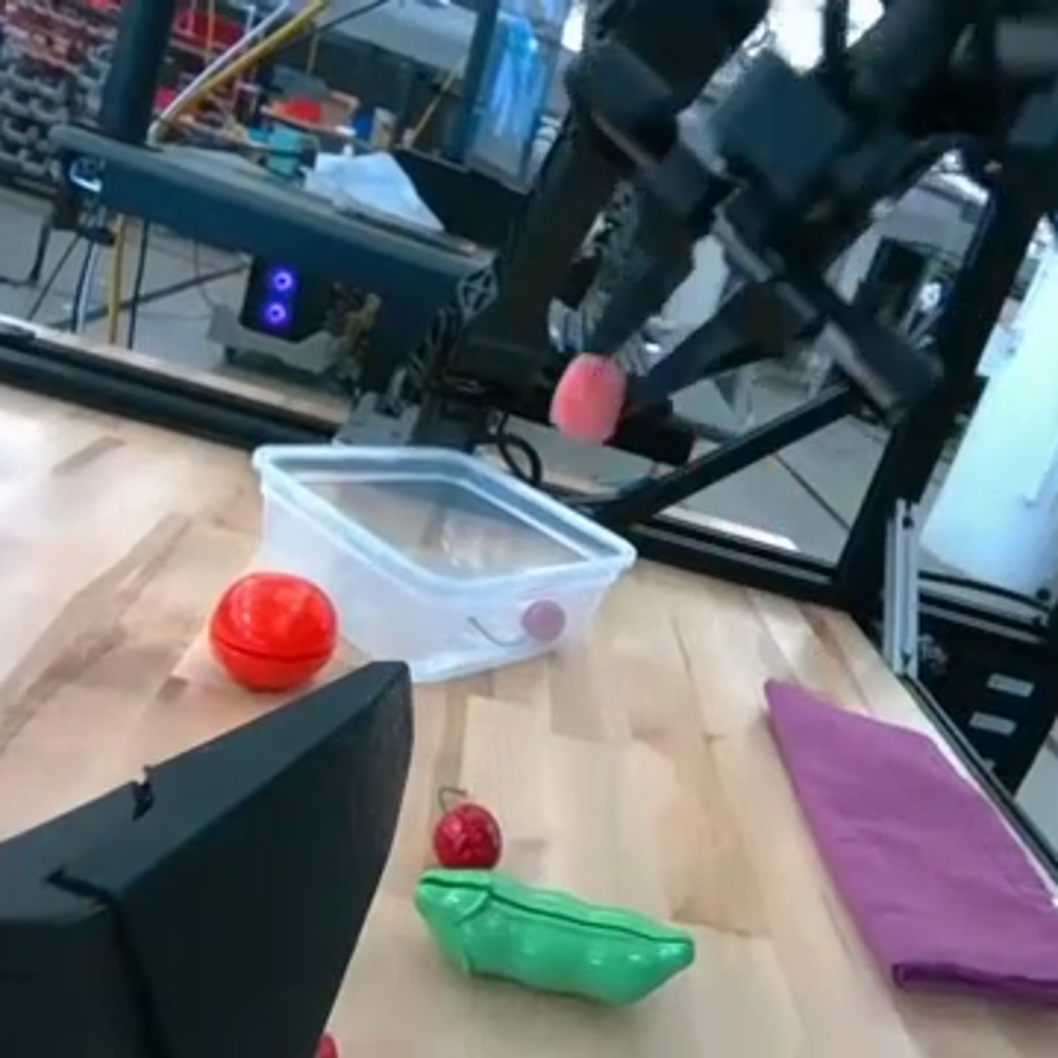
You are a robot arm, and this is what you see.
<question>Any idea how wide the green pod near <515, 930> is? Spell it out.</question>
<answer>thirty-one millimetres</answer>
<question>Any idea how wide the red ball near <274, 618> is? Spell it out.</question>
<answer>fifty-five millimetres</answer>
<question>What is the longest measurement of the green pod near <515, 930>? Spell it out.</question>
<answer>eighty-eight millimetres</answer>
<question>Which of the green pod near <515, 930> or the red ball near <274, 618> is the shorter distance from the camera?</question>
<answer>the green pod</answer>
